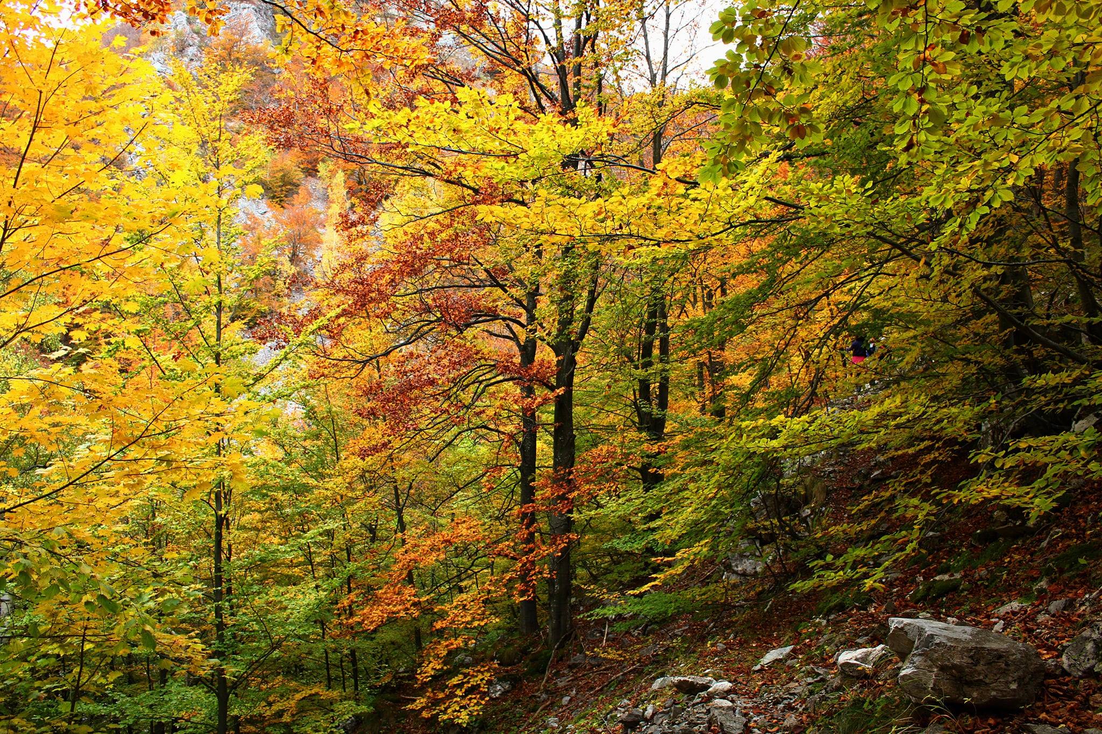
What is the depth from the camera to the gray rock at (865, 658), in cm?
410.2
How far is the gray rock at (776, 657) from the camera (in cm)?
528.5
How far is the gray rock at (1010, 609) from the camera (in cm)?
401.6
